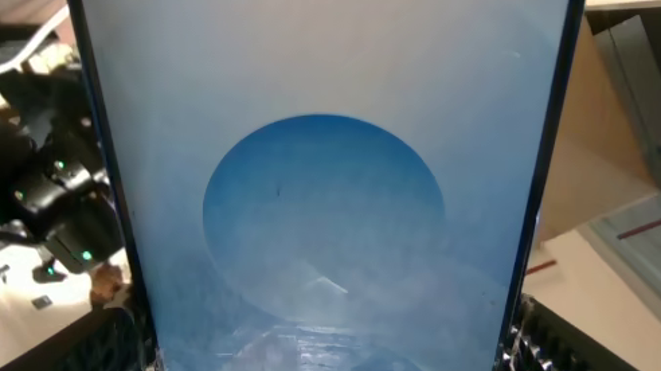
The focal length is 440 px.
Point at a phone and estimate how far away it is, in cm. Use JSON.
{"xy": [325, 58], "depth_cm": 6.5}
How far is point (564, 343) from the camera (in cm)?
7.1
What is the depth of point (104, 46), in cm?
6.6
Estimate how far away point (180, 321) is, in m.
0.087
